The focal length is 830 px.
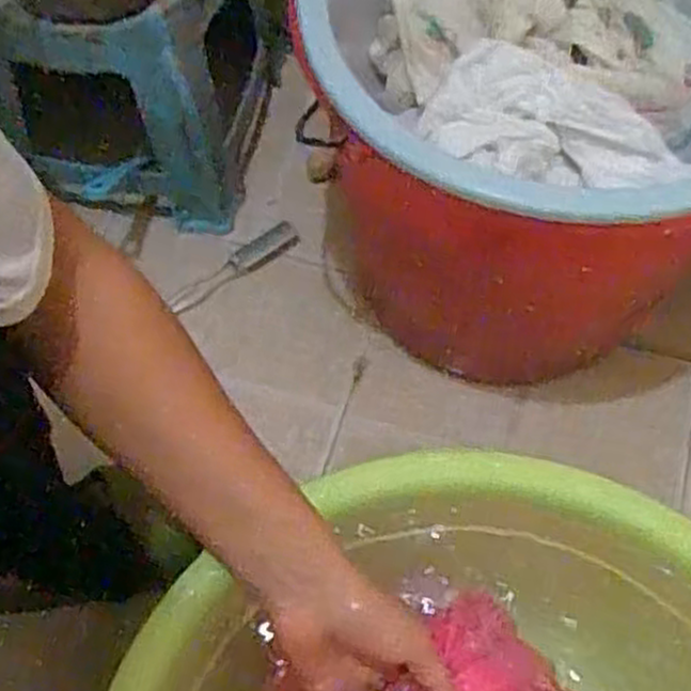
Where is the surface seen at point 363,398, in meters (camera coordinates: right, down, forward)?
(0.016, 0.050, 0.782)

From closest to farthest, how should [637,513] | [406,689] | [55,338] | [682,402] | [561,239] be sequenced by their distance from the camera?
[55,338] → [406,689] → [637,513] → [682,402] → [561,239]

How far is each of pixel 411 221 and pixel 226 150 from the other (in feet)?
0.735

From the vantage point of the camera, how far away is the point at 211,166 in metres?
0.812

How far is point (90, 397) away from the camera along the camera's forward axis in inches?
17.41

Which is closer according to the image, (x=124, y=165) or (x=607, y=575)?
(x=607, y=575)

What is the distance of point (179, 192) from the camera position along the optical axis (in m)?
0.836

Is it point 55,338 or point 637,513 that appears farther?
point 637,513

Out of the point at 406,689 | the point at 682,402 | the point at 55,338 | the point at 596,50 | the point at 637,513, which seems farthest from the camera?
the point at 682,402

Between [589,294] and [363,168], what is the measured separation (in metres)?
0.275

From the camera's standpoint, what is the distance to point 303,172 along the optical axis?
920 millimetres

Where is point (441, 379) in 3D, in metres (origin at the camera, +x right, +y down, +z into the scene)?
(0.089, 0.032, 0.788)

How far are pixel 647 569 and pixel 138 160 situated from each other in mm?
577

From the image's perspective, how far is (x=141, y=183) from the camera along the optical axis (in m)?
0.829

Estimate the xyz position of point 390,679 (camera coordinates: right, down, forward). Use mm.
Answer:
(27, 201, 497)

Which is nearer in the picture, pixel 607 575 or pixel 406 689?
pixel 406 689

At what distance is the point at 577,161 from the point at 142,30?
0.380m

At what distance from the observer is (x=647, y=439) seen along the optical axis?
2.526 feet

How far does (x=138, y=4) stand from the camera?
0.694 meters

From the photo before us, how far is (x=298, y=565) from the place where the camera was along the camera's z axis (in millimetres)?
450

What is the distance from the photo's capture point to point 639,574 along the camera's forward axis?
0.549 meters

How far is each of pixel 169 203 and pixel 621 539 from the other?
0.539 m

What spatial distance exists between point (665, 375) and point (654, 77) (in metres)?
0.290
